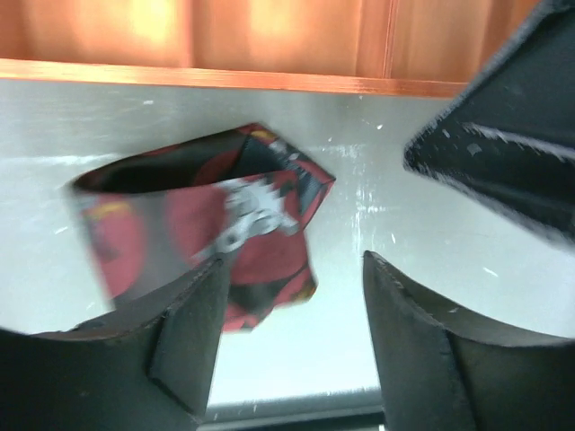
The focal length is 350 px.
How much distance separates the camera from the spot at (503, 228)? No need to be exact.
9 in
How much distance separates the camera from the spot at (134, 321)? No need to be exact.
3 in
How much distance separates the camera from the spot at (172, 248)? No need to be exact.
6 in
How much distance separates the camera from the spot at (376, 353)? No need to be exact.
5 in
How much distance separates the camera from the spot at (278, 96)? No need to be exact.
8 in
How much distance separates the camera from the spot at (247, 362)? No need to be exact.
10 in
